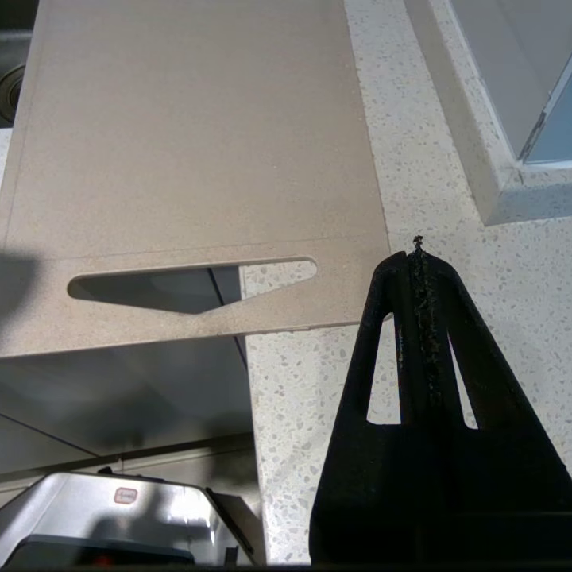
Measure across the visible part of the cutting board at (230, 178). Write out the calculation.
True size ≈ 25.3 cm
Opposite edges: (4, 178), (375, 178)
Size in pixels = 375 − 4 = 371 px
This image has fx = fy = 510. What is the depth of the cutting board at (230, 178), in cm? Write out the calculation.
Distance from the camera = focal length × true size ÷ size in pixels = 510 × 25.3 ÷ 371 = 34.8 cm
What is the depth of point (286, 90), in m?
0.398
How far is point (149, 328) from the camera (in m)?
0.305
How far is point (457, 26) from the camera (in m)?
0.382
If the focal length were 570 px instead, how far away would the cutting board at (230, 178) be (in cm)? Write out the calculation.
Distance from the camera = focal length × true size ÷ size in pixels = 570 × 25.3 ÷ 371 = 38.9 cm
